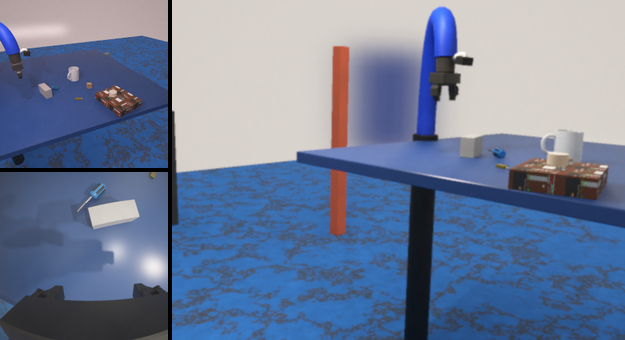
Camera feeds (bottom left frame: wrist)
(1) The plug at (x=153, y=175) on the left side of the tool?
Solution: No
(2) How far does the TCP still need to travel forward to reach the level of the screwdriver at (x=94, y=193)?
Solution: Approx. 12.7 cm.
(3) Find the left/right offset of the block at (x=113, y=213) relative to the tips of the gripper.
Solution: 2.9 cm right.
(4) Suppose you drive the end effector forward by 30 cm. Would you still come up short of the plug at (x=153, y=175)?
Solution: No
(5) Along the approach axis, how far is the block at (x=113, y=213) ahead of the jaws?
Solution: 9.1 cm from the fingertips.
